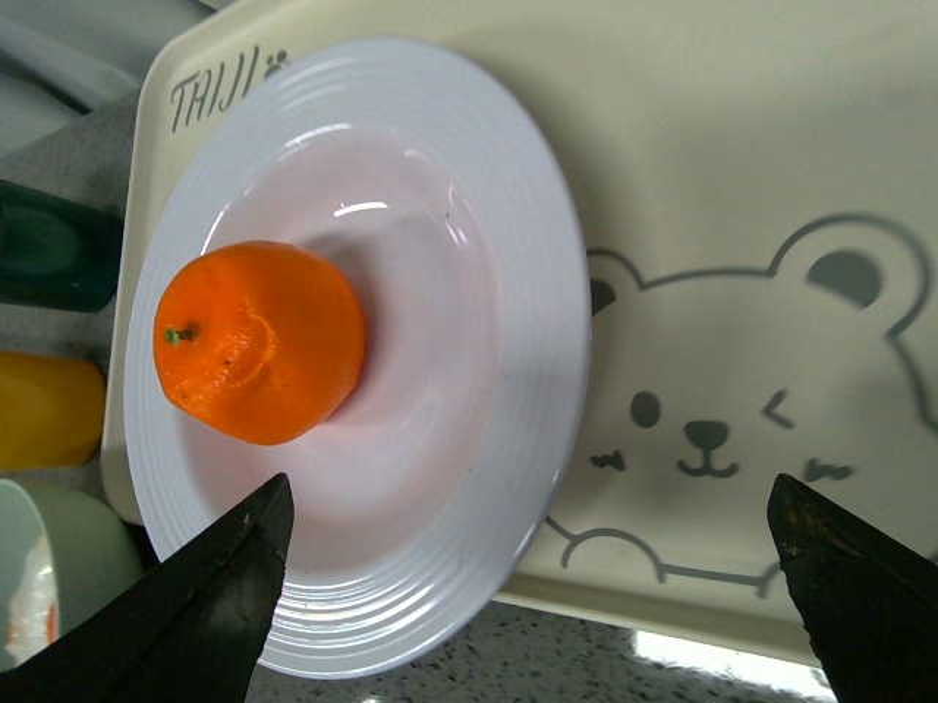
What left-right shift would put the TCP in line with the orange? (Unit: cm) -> left: 7.5
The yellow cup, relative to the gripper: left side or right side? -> left
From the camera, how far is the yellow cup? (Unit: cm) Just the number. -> 31.8
